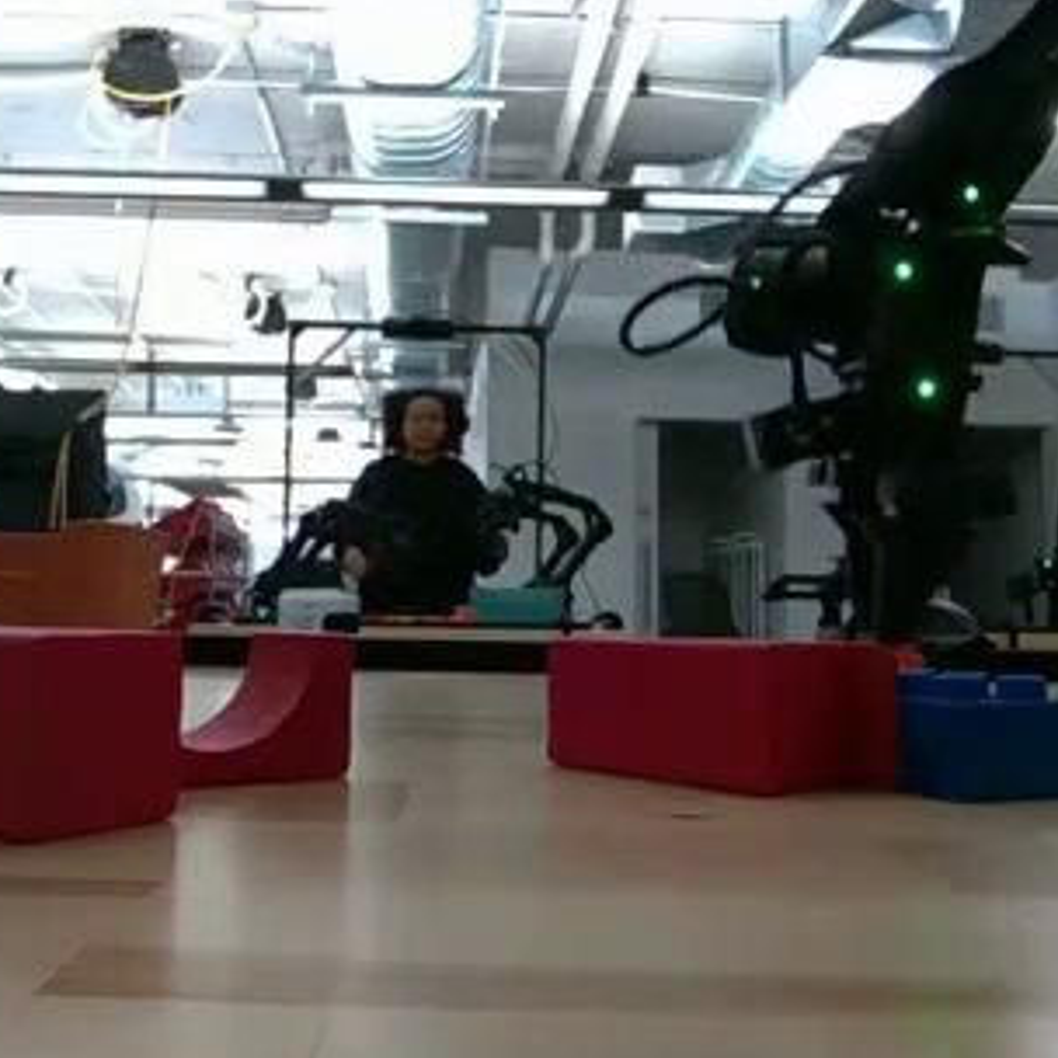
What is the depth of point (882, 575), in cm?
57.4
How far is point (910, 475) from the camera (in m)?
0.516
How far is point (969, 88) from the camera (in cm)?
56.1
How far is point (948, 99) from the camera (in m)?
0.566
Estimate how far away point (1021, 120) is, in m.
0.553
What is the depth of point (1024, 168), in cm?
58.4
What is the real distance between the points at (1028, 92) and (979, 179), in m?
0.044
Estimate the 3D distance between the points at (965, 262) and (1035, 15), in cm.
12.0
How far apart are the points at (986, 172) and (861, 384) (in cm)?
12.0
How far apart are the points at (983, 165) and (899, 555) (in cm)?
19.7
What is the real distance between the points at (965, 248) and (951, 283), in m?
0.018
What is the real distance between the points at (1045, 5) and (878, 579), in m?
0.289
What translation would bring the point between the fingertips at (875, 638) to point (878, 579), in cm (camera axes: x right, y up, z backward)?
-1.3, 3.5, 3.9
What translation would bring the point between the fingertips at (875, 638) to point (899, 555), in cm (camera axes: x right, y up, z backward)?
-0.3, 4.7, 4.1
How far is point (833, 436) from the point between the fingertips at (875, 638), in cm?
11.7
